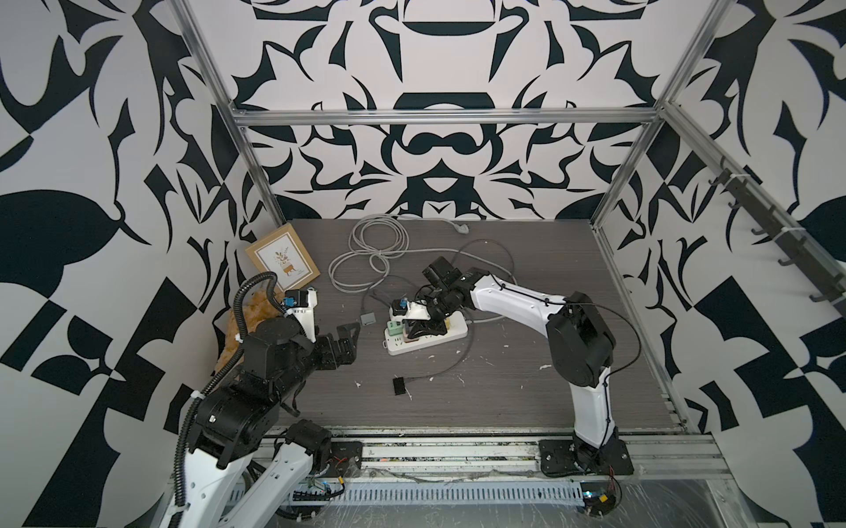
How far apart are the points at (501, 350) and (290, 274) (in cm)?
66.0
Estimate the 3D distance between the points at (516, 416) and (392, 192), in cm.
78.5
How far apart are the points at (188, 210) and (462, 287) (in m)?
0.675
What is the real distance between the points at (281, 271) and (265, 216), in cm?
29.9
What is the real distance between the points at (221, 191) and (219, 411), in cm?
69.8
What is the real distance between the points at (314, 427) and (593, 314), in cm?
57.9
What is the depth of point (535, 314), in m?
0.558
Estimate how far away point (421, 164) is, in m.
1.089
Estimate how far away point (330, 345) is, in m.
0.557
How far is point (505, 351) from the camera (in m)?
0.923
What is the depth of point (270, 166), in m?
1.076
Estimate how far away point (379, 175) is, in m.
1.113
